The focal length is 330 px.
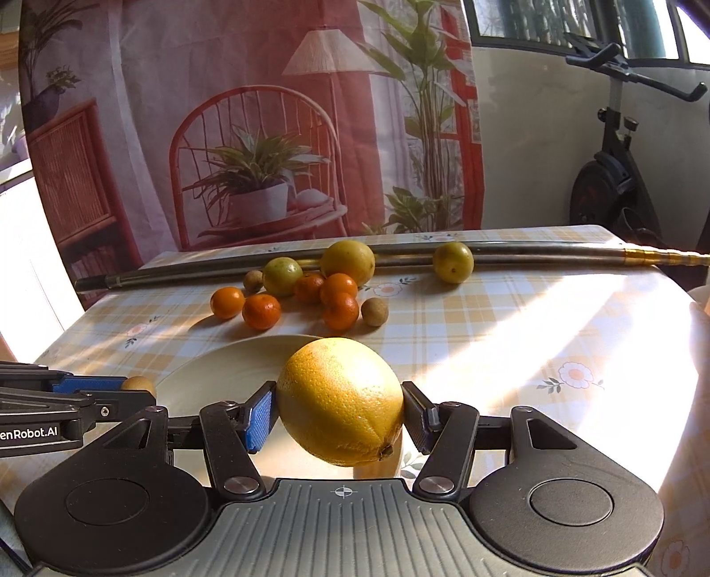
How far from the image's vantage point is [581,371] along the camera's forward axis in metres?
0.211

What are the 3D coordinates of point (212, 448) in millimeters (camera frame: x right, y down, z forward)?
(-31, 33, 71)

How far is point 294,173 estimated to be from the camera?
740 millimetres

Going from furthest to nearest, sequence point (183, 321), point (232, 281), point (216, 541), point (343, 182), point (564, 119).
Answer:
point (564, 119), point (343, 182), point (232, 281), point (183, 321), point (216, 541)

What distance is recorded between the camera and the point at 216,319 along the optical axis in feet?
1.203

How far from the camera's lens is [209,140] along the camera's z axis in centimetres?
62.5

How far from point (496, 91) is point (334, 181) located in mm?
912

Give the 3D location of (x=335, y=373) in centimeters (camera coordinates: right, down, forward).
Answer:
(-0.2, 2.3, 11.7)

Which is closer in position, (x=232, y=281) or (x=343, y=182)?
(x=232, y=281)

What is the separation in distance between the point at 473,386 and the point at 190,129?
723 millimetres

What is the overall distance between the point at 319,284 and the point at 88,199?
0.620 metres

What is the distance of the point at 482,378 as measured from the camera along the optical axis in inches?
9.14

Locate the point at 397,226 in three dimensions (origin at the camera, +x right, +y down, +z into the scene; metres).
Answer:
(0.166, -0.242, 0.927)

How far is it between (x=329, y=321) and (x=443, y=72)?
0.881 meters

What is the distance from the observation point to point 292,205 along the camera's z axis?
0.771m

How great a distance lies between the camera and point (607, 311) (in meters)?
0.262

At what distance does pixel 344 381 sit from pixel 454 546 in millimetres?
77

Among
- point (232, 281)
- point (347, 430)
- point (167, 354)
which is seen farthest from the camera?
point (232, 281)

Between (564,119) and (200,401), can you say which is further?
(564,119)

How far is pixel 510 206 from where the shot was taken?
4.149 feet

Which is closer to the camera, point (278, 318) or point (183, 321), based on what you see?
point (278, 318)

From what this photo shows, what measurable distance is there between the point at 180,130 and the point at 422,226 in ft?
2.332

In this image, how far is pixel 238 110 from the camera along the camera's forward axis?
2.021 feet
